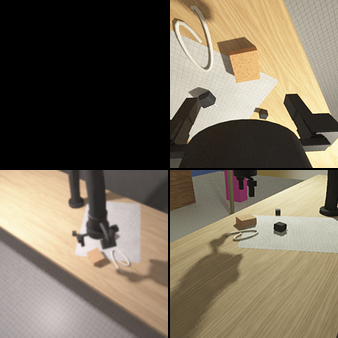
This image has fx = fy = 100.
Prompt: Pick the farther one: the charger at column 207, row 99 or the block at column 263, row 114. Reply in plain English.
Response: Of the charger at column 207, row 99 and the block at column 263, row 114, the camera is farther from the block.

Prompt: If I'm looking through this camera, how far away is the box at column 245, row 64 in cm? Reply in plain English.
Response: The box at column 245, row 64 lies at roughly 20.2cm from the camera.

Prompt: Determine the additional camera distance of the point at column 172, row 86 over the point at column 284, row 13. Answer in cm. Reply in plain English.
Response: Along the depth axis, the point at column 172, row 86 lies beyond the point at column 284, row 13 by 5.2cm.

